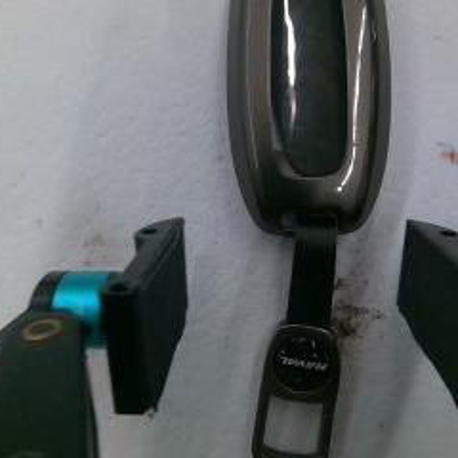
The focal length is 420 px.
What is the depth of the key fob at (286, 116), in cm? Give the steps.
Physical size ≈ 4.0 cm
Edge pixels: (229, 116), (388, 116)
Apparent size = 388 − 229 = 159 px
Distance from the camera = focal length × physical size / apparent size = 420 × 4.0 / 159 = 10.6 cm
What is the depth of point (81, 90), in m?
0.125
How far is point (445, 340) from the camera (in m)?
0.079
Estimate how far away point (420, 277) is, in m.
0.091
